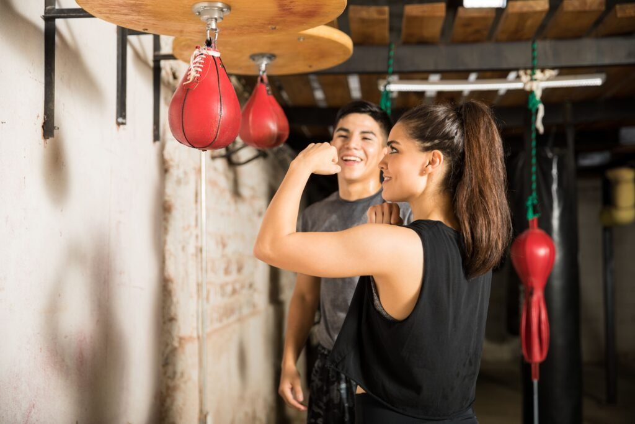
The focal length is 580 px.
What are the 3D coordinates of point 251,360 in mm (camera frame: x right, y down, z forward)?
(-445, 1002, 3912)

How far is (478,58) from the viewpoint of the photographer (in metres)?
3.07

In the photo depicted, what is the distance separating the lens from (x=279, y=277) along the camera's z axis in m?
5.32

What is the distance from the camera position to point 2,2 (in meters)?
1.34

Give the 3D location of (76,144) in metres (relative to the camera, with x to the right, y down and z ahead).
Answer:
(-0.70, -0.20, 1.69)

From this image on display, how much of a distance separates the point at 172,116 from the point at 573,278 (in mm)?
3683

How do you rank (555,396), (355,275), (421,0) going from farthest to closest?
(555,396) → (421,0) → (355,275)

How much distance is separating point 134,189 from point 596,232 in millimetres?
7438

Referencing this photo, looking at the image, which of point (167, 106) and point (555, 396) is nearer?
point (167, 106)

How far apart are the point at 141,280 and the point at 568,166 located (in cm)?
344

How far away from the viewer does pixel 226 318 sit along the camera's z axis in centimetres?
323

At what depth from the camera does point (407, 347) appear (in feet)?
3.93

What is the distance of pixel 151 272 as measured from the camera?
231cm

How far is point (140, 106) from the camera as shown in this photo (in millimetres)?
2209

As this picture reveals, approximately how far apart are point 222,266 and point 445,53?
166cm

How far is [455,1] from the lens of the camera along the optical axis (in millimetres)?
2727

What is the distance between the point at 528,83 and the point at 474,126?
6.92ft

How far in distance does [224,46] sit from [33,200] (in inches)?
27.8

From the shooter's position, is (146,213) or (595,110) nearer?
(146,213)

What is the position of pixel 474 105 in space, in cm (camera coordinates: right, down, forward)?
(35, -24, 131)

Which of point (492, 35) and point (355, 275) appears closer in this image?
point (355, 275)

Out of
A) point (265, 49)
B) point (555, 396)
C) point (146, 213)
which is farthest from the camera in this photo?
point (555, 396)

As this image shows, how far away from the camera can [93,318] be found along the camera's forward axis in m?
1.81
